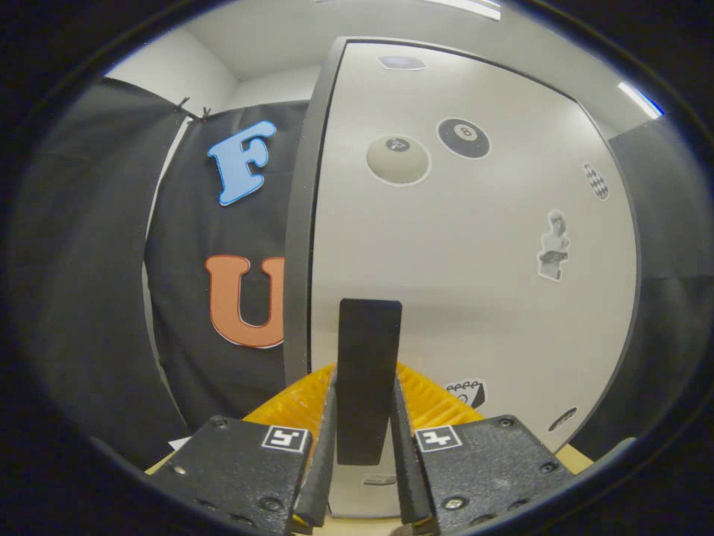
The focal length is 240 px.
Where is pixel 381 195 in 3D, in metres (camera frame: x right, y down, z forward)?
(0.017, -0.058, 0.159)

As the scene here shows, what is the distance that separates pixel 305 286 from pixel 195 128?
1.25 meters

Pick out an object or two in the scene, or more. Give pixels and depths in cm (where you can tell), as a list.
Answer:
- white shoe cabinet door [471, 282]: 15.6 cm
- black upright bar handle [368, 350]

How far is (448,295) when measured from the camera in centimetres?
15.6

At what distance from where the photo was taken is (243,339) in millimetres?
702

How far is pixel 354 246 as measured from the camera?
6.21 inches

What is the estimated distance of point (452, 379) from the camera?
0.501ft

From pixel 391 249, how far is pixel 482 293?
7.6 centimetres

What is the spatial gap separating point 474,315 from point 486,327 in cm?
1.6

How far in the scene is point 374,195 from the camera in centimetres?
15.9

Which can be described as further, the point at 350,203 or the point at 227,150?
the point at 227,150

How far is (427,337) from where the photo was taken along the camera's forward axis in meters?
0.15

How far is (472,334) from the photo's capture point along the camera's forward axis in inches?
6.07

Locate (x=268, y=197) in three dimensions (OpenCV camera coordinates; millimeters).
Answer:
(-302, -274, 742)

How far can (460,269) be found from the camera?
0.513 ft

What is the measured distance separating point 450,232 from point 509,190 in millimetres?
76

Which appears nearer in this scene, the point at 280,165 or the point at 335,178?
the point at 335,178
